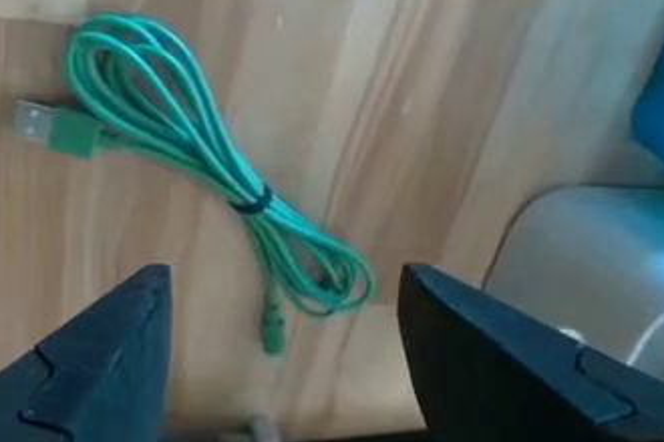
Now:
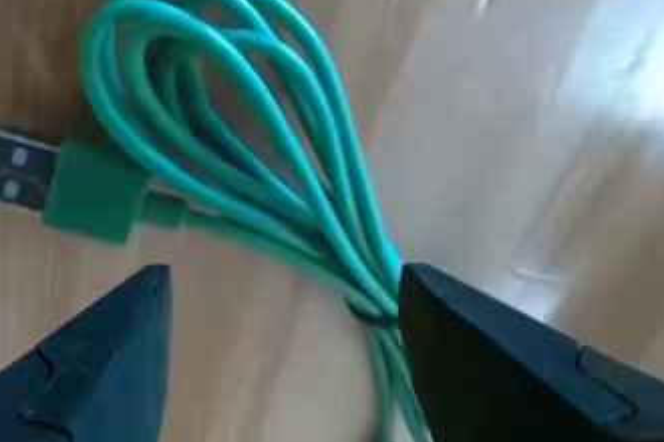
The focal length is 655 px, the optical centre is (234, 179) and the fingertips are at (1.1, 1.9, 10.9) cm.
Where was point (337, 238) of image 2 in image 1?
[206, 153]
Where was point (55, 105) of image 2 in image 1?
[52, 85]
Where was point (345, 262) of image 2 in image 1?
[215, 170]
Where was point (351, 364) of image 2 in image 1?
[238, 242]
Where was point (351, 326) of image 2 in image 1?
[234, 218]
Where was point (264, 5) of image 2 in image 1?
[153, 29]
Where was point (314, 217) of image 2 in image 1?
[192, 142]
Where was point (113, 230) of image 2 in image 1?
[84, 151]
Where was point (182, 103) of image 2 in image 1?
[117, 83]
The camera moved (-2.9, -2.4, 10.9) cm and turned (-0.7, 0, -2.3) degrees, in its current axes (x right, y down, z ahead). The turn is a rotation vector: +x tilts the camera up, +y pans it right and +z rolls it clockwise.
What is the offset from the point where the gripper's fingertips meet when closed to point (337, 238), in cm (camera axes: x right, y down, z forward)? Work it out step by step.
Match in image 1: (206, 153)
Lens distortion: small
Without the rotation = (206, 153) rotated by (0.7, 0, 2.3) degrees = (207, 144)
Parallax in x = 207 − 337 = -130 px
Pixels from centre = 207 − 234 = -27 px
Depth = (focal length × move right − pixels from centre × move ahead) ÷ parallax = (655 × (-2.9) − (-27) × 10.9) ÷ (-130) = (-1899.5 − (-294.3)) ÷ (-130) = -1605.2 ÷ (-130) = 12.3 cm
Right of the camera = (x − centre x) × depth ÷ focal length = (337 − 234) × 12.3 ÷ 655 = 1.9 cm
Down from the camera = (y − centre y) × depth ÷ focal length = (238 − 179) × 12.3 ÷ 655 = 1.1 cm
Offset = (right, down, depth) − fingertips = (1.9, 1.1, 12.3) − (1.1, 1.9, 10.9) = (0.8, -0.8, 1.4) cm
Between the fingers? no
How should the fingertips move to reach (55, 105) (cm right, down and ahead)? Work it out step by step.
Match in image 1: (52, 85)
Lens distortion: small
Without the rotation = (52, 85) rotated by (0.7, 0, 2.3) degrees = (56, 70)
Parallax in y = 70 − 105 = -35 px
Pixels from centre = 70 − 179 = -109 px
Depth = (focal length × move down − pixels from centre × move ahead) ÷ parallax = (655 × (-2.4) − (-109) × 10.9) ÷ (-35) = (-1572 − (-1188.1)) ÷ (-35) = -383.9 ÷ (-35) = 11.0 cm
Right of the camera = (x − centre x) × depth ÷ focal length = (55 − 234) × 11.0 ÷ 655 = -3.0 cm
Down from the camera = (y − centre y) × depth ÷ focal length = (105 − 179) × 11.0 ÷ 655 = -1.2 cm
Offset = (right, down, depth) − fingertips = (-3.0, -1.2, 11.0) − (1.1, 1.9, 10.9) = (-4.1, -3.1, 0.1) cm
Between the fingers? no
